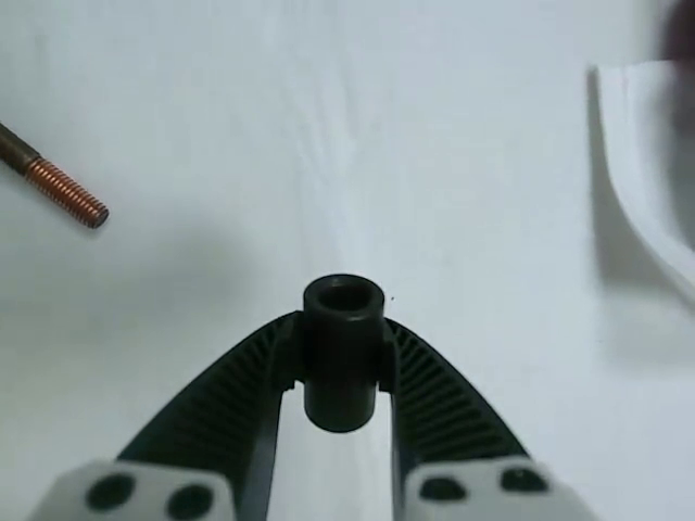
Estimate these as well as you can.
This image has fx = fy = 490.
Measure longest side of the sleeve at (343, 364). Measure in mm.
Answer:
About 41 mm
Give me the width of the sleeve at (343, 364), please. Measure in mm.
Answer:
About 20 mm
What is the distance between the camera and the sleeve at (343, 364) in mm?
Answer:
About 118 mm
